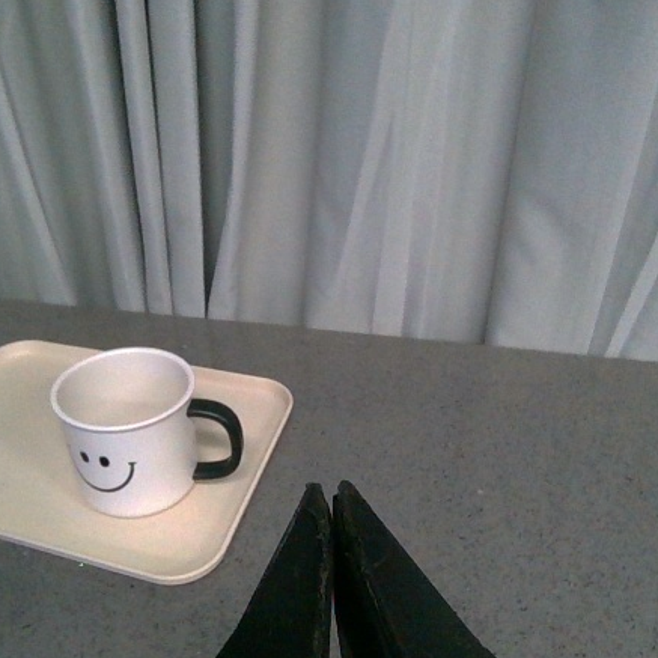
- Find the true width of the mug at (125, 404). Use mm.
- 100 mm or so.
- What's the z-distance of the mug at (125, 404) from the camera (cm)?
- The camera is 44.3 cm from the mug at (125, 404).
